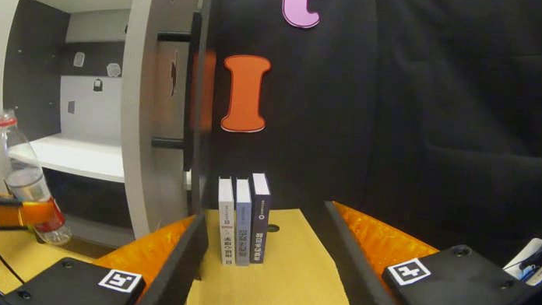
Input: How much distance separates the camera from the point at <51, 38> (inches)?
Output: ~17.7 in
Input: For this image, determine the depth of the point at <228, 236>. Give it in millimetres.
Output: ~618 mm
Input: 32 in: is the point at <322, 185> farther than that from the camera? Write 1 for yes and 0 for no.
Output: 1
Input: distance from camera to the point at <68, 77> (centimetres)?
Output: ~57.2 cm
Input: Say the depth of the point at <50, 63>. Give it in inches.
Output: ~19.2 in
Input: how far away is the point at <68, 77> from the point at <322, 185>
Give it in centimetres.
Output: ~111.0 cm
